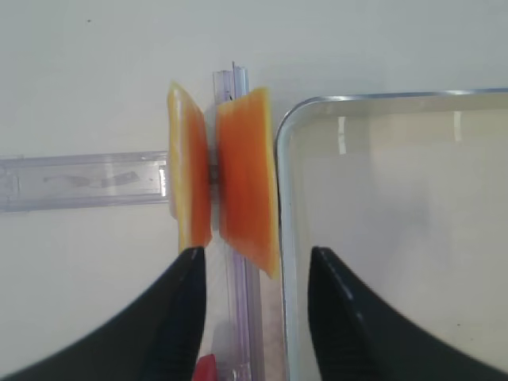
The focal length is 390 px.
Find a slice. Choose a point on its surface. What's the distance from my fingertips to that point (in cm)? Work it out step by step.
Where the fingertips would meet: at (258, 263), depth ≈ 12.1 cm
Slice: at (248, 186), depth ≈ 19.7 cm
Ahead = object depth - fingertip depth = 19.7 - 12.1 = 7.6 cm
Right of the fingertips ≈ -0.5 cm
Down from the fingertips ≈ -2.1 cm
Distance = √(ahead² + right² + down²) = √(7.6² + (-0.5)² + (-2.1)²) = 7.9 cm
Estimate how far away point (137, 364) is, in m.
0.061
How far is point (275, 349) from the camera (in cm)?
26.7
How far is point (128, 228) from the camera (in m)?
0.264
